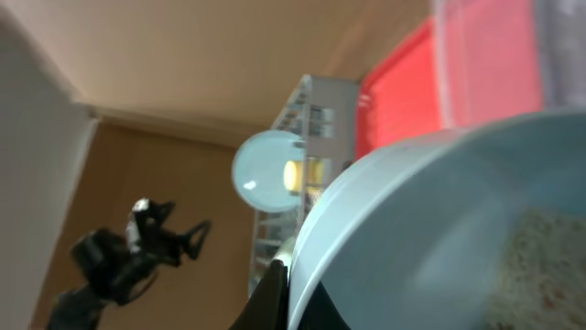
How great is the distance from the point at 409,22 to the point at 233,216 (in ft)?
2.90

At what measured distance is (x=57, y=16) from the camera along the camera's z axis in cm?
66.4

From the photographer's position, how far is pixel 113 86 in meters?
0.95

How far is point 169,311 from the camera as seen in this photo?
3.109 ft

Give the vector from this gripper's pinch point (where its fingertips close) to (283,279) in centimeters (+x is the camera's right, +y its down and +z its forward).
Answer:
(-0.2, -0.4, -1.6)

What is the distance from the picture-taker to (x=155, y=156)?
115.0cm

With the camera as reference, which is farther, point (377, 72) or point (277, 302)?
point (377, 72)

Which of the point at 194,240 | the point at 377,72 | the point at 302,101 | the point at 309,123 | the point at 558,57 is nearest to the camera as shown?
the point at 558,57

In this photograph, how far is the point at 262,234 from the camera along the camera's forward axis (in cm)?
87.6

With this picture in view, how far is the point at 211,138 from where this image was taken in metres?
1.21

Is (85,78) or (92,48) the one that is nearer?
(92,48)

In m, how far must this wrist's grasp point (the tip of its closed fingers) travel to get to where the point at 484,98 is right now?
0.29

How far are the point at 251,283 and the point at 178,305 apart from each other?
253mm

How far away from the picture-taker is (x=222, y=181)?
1.16 metres

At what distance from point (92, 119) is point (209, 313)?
83.8 centimetres

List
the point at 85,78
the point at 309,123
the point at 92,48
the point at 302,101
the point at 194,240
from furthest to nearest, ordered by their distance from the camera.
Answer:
the point at 85,78, the point at 92,48, the point at 302,101, the point at 194,240, the point at 309,123

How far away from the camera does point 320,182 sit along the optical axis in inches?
20.31

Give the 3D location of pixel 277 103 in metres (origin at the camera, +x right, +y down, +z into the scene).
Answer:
(-0.042, -0.205, 1.006)

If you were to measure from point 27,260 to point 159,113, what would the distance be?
620 millimetres

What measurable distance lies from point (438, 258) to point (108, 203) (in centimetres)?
117.5

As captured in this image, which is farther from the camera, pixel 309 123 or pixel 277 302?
pixel 309 123

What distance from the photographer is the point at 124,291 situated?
509 mm

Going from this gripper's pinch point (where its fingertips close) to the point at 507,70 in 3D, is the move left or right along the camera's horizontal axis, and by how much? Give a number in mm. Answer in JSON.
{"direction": "right", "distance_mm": 196}

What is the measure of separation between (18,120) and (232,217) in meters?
0.71

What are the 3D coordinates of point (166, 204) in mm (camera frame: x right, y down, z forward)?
(-215, 71, 513)

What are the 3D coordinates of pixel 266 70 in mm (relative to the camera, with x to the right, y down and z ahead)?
(-65, -259, 821)

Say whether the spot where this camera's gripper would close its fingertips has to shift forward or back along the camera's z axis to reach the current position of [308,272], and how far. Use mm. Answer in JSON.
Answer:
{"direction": "back", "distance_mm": 24}
